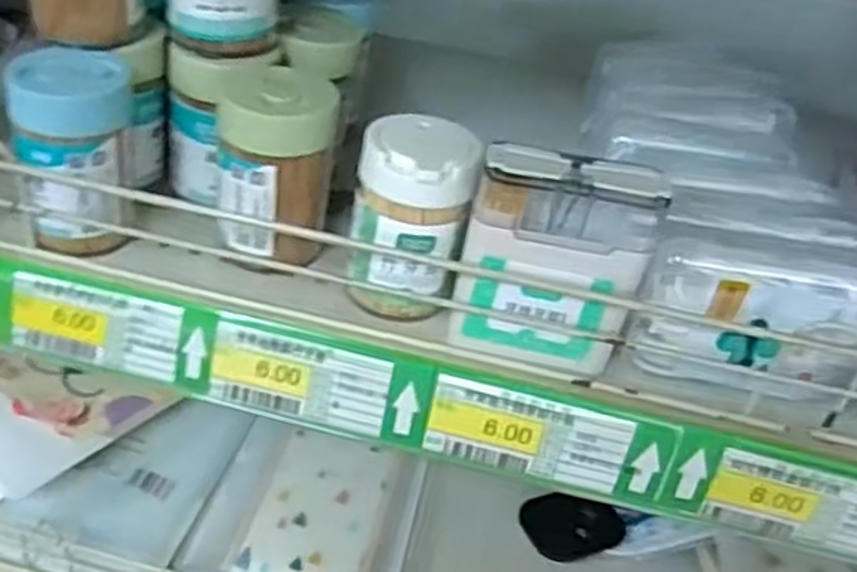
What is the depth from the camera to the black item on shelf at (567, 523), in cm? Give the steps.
Opposite edges: (518, 510), (626, 536)
Actual size across the line of sight ≈ 7.8 cm
Apparent size = sqrt((626 - 518)^2 + (536 - 510)^2) = 111 px
Focal length ≈ 900 px
Distance from the camera = focal length * actual size / apparent size = 900 * 7.8 / 111 = 63.2 cm
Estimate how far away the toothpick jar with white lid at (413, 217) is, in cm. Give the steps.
Opposite edges: (428, 114), (392, 320)
Actual size across the line of sight ≈ 8.8 cm
Apparent size = sqrt((428 - 392)^2 + (320 - 114)^2) = 209 px
Distance from the camera = focal length * actual size / apparent size = 900 * 8.8 / 209 = 37.9 cm
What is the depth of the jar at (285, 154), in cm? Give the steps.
Opposite edges: (277, 66), (277, 263)
Actual size across the line of sight ≈ 8.7 cm
Apparent size = 263 - 66 = 197 px
Distance from the camera = focal length * actual size / apparent size = 900 * 8.7 / 197 = 39.7 cm
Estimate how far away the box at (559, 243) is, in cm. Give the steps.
Opposite edges: (580, 154), (530, 362)
Actual size across the line of sight ≈ 8.4 cm
Apparent size = sqrt((580 - 530)^2 + (362 - 154)^2) = 214 px
Distance from the camera = focal length * actual size / apparent size = 900 * 8.4 / 214 = 35.3 cm
